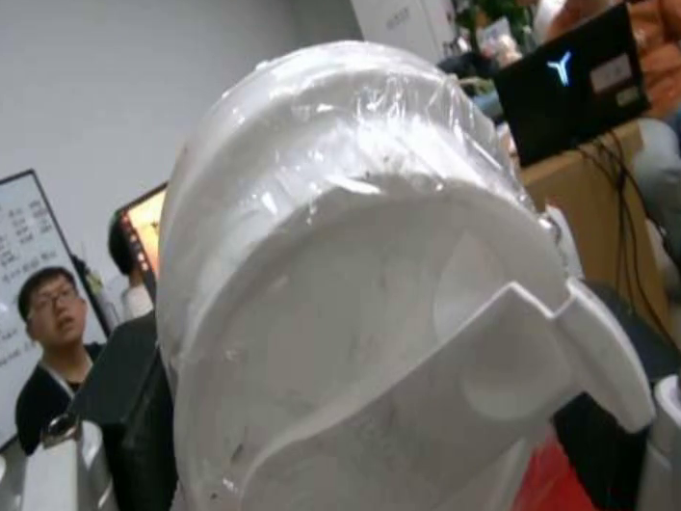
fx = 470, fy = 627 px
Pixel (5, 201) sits 235 centimetres from the camera.
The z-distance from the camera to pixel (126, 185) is 313 centimetres.
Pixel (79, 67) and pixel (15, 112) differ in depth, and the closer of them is pixel (15, 112).
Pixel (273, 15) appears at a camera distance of 573 centimetres.
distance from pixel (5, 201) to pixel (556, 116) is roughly 258 centimetres
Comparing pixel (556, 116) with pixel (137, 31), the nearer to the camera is pixel (556, 116).
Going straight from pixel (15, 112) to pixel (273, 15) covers 368 centimetres.
